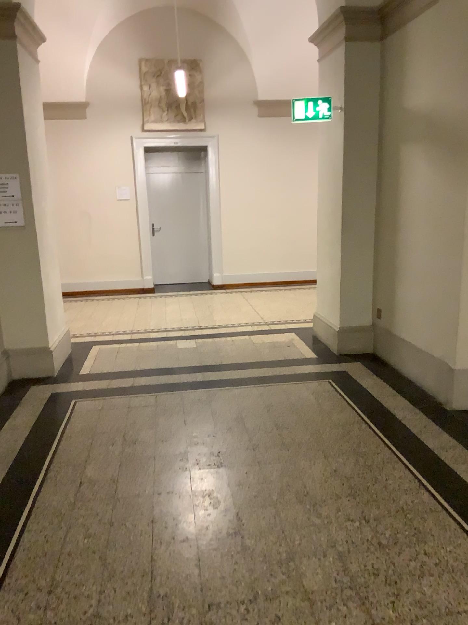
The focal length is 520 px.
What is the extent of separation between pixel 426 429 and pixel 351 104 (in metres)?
2.90

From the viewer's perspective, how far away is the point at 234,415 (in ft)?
12.0

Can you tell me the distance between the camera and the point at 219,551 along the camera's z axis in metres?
2.26

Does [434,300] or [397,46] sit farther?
[397,46]

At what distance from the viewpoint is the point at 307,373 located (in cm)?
443

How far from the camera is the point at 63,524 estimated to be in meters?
2.46

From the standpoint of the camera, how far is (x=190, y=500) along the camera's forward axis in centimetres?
264

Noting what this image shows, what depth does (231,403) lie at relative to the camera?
152 inches

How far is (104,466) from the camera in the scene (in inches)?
118

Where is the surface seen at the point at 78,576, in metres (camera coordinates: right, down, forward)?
(-0.64, 1.11, 2.12)

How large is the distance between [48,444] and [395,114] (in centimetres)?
368

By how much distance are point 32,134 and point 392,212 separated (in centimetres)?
317

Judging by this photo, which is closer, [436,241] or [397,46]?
[436,241]

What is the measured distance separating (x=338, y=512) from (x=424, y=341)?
1901 millimetres

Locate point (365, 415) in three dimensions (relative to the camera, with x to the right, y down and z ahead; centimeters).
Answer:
(92, 76, 358)

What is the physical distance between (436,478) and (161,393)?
6.98 ft

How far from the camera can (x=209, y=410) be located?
12.3 ft

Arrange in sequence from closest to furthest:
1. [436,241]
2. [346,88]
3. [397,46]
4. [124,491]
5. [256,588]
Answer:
[256,588], [124,491], [436,241], [397,46], [346,88]

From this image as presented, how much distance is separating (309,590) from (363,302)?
321 cm

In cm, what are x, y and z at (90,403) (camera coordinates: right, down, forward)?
(-109, 74, 393)

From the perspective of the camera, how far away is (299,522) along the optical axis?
2.44 m

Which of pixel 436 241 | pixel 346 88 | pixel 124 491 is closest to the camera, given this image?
pixel 124 491

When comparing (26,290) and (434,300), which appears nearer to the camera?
(434,300)
